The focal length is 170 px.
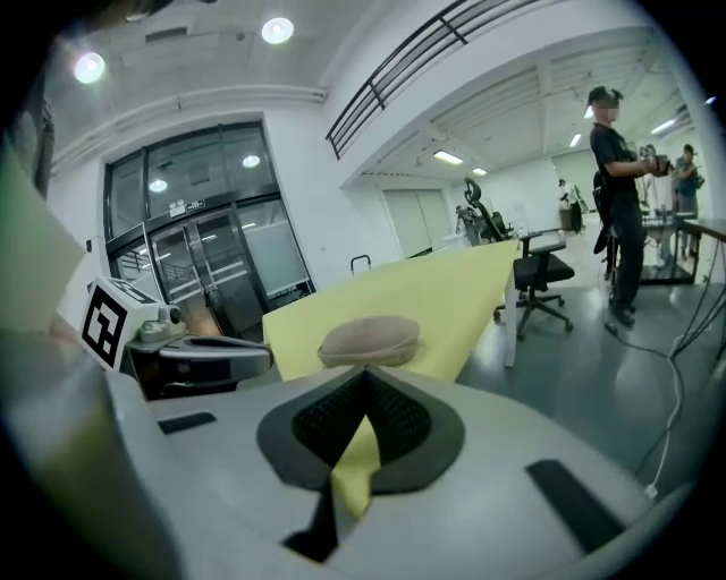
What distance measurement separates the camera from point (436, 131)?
2.237 m

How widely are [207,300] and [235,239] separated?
1.195m

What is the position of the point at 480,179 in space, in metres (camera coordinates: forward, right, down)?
(4.662, 3.930, -3.599)

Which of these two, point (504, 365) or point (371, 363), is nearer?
point (371, 363)

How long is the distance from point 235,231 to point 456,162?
4892mm

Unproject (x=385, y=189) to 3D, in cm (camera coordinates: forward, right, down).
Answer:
(423.7, 53.1, -255.0)

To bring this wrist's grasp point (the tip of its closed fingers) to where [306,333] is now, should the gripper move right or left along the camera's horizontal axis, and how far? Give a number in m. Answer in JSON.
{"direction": "left", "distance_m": 0.159}

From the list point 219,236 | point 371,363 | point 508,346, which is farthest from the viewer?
point 219,236

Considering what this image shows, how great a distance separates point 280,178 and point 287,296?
2295 millimetres

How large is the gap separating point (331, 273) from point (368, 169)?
2553 mm

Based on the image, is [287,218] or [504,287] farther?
[287,218]

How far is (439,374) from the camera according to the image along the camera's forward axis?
0.188 metres

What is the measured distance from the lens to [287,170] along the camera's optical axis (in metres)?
2.797

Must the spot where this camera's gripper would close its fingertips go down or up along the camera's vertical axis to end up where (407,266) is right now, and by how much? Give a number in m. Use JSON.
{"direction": "up", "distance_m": 0.155}

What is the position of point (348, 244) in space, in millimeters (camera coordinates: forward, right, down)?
(3530, -346, -854)

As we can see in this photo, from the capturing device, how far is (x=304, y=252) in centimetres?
307.2

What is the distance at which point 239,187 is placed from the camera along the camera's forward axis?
105.06 inches

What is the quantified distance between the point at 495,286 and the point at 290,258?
11.342ft

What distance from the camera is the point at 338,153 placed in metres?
3.205

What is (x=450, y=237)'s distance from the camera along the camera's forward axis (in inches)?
170.76

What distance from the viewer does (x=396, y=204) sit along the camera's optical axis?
4.551m

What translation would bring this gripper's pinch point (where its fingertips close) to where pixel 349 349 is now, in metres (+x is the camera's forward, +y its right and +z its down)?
(0.131, -0.015, 0.041)

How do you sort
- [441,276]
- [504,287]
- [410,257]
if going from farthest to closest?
[410,257] → [441,276] → [504,287]

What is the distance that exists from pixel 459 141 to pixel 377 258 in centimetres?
322.6

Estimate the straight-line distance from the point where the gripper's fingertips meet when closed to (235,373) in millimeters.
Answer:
114

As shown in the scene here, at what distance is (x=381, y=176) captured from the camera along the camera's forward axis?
407.6 centimetres

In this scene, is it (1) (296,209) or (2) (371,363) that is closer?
(2) (371,363)
